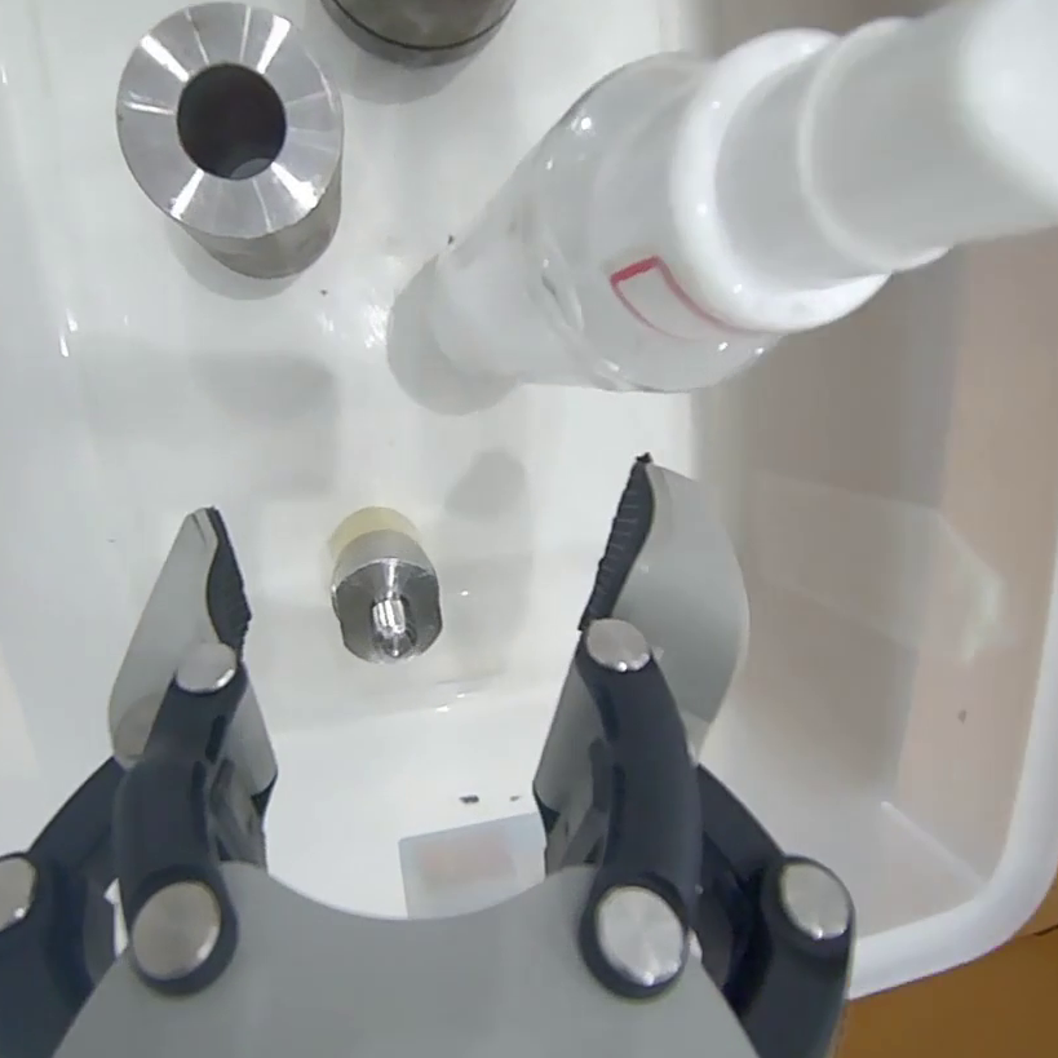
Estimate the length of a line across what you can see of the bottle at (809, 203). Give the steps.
Real size ≈ 2.5 cm
Opposite edges: (743, 44), (853, 310)
Size in pixels = sqrt((853 - 743)^2 + (310 - 44)^2) = 288 px
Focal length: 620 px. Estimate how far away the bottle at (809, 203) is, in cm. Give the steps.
Distance = focal length * real size / size in pixels = 620 * 2.5 / 288 = 5.4 cm
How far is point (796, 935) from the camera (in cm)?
6.2
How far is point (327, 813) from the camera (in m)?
0.19
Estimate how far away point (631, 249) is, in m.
0.06
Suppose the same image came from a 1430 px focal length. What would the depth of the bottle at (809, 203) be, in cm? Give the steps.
Distance = focal length * real size / size in pixels = 1430 * 2.5 / 288 = 12.4 cm
